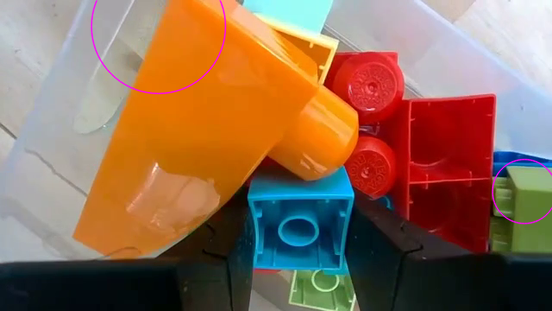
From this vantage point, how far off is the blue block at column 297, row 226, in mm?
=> 95
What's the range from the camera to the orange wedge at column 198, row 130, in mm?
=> 73
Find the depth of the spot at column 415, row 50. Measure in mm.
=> 136
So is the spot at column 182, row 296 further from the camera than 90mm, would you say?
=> No
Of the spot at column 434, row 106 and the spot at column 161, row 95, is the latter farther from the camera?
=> No
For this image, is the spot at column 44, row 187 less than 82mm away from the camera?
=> No
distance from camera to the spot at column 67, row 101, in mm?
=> 153
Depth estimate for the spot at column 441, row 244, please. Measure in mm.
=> 63
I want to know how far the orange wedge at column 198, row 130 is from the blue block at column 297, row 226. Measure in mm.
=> 47
